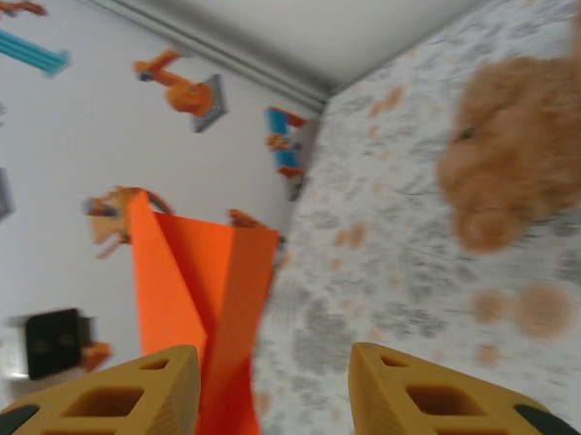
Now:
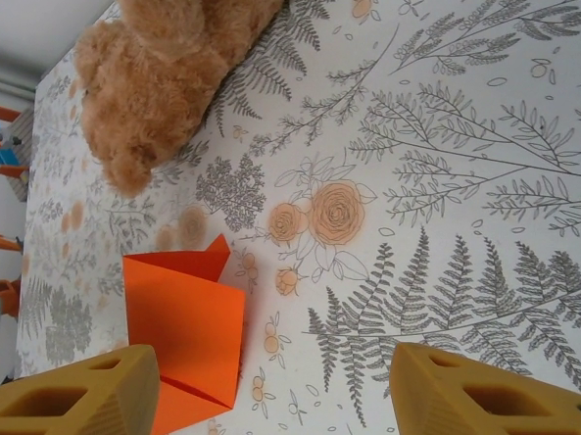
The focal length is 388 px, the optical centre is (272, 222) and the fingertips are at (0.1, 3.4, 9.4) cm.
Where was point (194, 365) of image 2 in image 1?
out of view
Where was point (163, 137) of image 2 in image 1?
[553, 201]
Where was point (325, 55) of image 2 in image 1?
out of view
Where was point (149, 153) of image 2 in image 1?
[524, 215]
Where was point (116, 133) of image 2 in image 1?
[498, 188]
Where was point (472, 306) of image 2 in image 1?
out of view
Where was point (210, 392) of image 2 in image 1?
out of view
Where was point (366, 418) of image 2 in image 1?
out of view
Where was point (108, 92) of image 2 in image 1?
[507, 142]
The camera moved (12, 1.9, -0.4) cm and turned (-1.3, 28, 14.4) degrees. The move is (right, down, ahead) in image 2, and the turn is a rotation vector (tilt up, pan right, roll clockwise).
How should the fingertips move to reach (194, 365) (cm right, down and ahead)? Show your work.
Same point in image 1: out of view, so can't triangulate
Depth by eye ≈ 28.3 cm
Right of the camera = (x - centre x) * depth / focal length = (194 - 272) * 28.3 / 388 = -5.7 cm
Down from the camera = (y - centre y) * depth / focal length = (365 - 222) * 28.3 / 388 = 10.4 cm
From the fingertips = (right, down, depth) - fingertips = (-5.7, 10.4, 28.3) - (0.1, 3.4, 9.4) = (-5.8, 7.0, 18.9) cm
Would closing now pinch that exact spot? no
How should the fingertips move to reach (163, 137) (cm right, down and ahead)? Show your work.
Same point in image 1: (553, 201)
Lens distortion: small
Corrected for the turn = (553, 201) rotated by (1.3, -28, -14.4) degrees = (316, 161)
Disparity in x = 316 - 163 = 153 px
Pixels from centre = 316 - 272 = 44 px
Depth = (focal length * move right - pixels from centre * move ahead) / disparity = (388 * 12 - 44 * (-0.4)) / 153 = (4656 - (-17.6)) / 153 = 4673.6 / 153 = 30.5 cm
Right of the camera = (x - centre x) * depth / focal length = (163 - 272) * 30.5 / 388 = -8.6 cm
Down from the camera = (y - centre y) * depth / focal length = (137 - 222) * 30.5 / 388 = -6.7 cm
From the fingertips = (right, down, depth) - fingertips = (-8.6, -6.7, 30.5) - (0.1, 3.4, 9.4) = (-8.7, -10.1, 21.1) cm
Would closing now pinch that exact spot? no
